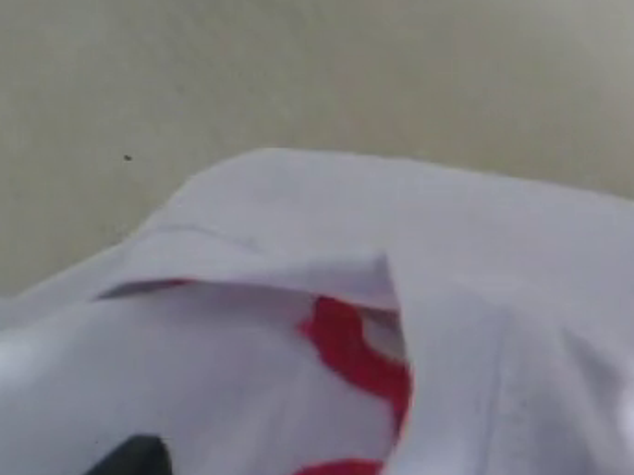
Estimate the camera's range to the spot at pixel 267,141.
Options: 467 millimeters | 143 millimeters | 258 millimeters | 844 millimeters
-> 258 millimeters
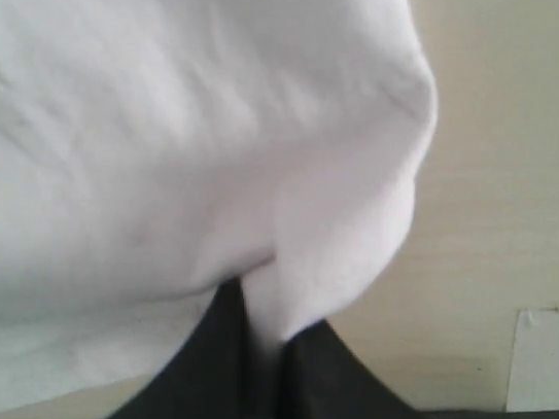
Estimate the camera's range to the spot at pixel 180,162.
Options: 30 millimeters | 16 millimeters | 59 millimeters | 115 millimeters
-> 115 millimeters
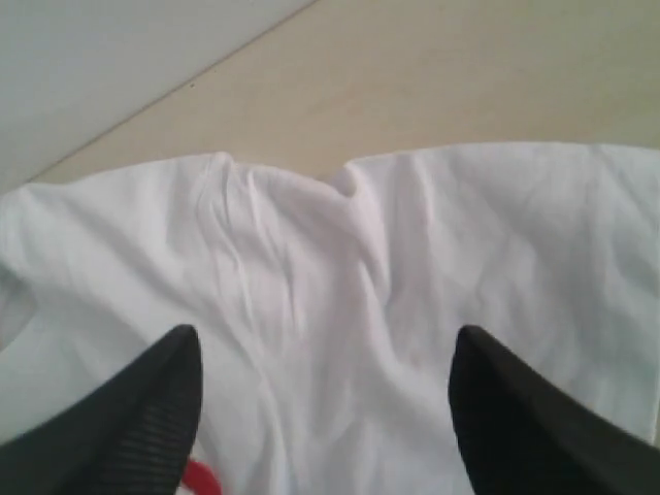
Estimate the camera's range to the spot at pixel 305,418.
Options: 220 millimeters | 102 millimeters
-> 220 millimeters
